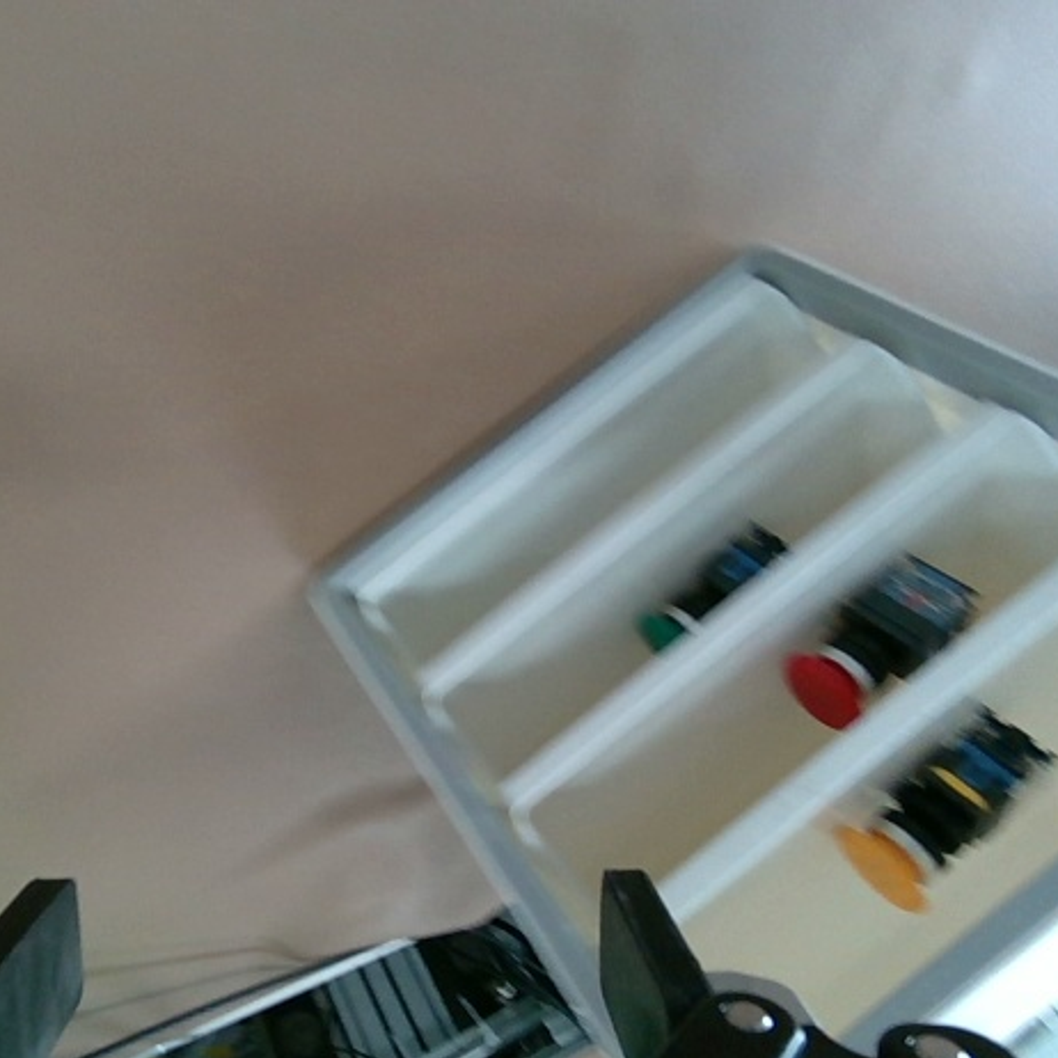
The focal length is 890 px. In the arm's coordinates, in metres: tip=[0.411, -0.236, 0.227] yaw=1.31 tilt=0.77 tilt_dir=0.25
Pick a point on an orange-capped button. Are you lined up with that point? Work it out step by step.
Orange-capped button: at (885, 857)
Spot straight below the gripper: (87, 341)
Gap right in the picture ≈ 0.218 m
Gap up in the picture ≈ -0.162 m
Picture right, in the arm's axes = (cos(yaw), sin(yaw)) = (cos(1.31), sin(1.31)) = (0.258, 0.966)
Picture up, in the arm's axes = (-sin(yaw), cos(yaw)) = (-0.966, 0.258)
Move = gap right × picture right + gap up × picture up = 0.218 × (0.258, 0.966) + (-0.162) × (-0.966, 0.258) = (0.213, 0.169) m
Goal = tip + move = (0.411, -0.236) + (0.213, 0.169) = (0.624, -0.067) m
Length of the move = √(0.213² + 0.169²) = 0.272 m
Lined up (within 0.02 m)? 0.272 ≥ 0.02, so no
